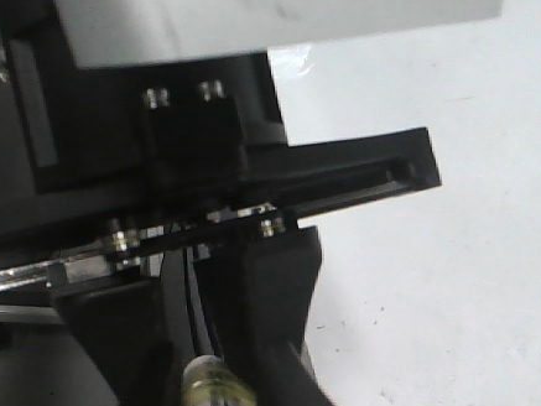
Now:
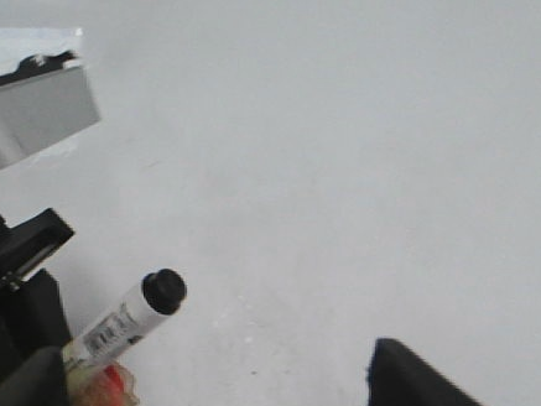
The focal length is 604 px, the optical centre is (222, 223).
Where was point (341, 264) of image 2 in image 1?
out of view
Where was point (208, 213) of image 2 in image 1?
[538, 178]
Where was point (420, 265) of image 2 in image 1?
out of view
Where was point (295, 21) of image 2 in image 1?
out of view
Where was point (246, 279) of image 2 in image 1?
out of view
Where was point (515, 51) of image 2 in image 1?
out of view
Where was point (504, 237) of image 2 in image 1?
out of view
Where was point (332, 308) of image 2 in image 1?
out of view
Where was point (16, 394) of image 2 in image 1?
on the gripper
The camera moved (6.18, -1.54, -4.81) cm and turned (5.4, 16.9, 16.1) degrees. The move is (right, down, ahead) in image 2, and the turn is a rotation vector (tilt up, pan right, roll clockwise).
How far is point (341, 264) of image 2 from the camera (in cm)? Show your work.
Same point in image 1: out of view, so can't triangulate
Depth ≈ 31.3 cm
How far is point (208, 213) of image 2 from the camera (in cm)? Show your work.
Same point in image 1: (538, 178)
Lens distortion: small
Without the rotation = (538, 178) rotated by (-5.4, -16.9, -16.1) degrees = (323, 183)
Parallax in x = 323 - 208 = 115 px
Pixels from centre = 323 - 222 = 101 px
Depth = (focal length * move right - pixels from centre * move ahead) / parallax = (604 * 6.18 - 101 * (-4.81)) / 115 = (3732.72 - (-485.81)) / 115 = 4218.53 / 115 = 36.7 cm
